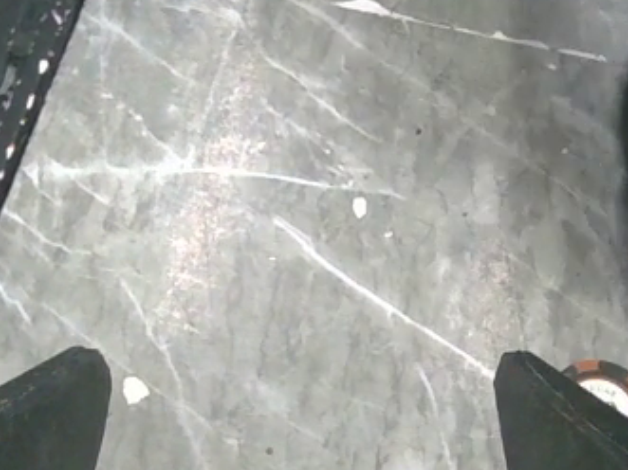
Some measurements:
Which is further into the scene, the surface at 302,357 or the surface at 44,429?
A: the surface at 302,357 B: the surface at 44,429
A

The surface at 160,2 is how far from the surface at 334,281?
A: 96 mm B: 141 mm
B

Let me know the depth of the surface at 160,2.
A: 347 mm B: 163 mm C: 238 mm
A

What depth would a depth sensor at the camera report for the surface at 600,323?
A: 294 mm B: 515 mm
A

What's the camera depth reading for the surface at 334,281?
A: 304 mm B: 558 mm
A

